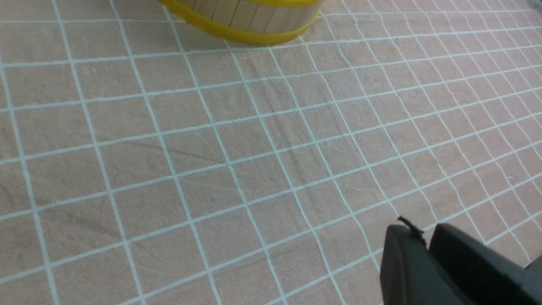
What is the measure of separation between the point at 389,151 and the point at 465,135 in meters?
0.14

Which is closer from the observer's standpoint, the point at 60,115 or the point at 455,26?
the point at 60,115

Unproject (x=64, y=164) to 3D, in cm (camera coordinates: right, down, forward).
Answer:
(-14.9, 0.5, 27.5)

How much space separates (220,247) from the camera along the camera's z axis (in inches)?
11.55

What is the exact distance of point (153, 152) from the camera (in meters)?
0.31

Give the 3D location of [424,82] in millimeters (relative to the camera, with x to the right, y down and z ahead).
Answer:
(207, -102, 526)

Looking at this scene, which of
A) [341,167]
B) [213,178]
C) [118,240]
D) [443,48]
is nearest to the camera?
[118,240]

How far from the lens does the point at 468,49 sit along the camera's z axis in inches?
24.54

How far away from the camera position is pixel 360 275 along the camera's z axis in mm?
333

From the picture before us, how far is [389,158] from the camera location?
42.2cm

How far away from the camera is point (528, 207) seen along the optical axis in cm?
48.5

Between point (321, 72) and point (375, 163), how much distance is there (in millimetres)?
123

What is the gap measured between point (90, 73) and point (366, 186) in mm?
273

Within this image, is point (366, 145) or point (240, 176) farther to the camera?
point (366, 145)

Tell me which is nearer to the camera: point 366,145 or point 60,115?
point 60,115

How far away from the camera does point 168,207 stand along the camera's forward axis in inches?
11.47

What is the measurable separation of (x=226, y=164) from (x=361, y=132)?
170mm

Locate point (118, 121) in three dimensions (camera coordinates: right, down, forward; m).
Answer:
(-0.124, -0.029, 0.307)

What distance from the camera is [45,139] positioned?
0.28 meters

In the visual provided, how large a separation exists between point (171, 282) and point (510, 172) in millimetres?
458

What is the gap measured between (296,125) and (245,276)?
162mm

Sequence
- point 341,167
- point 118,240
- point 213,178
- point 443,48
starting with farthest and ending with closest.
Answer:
1. point 443,48
2. point 341,167
3. point 213,178
4. point 118,240

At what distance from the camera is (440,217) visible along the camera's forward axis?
41.0cm
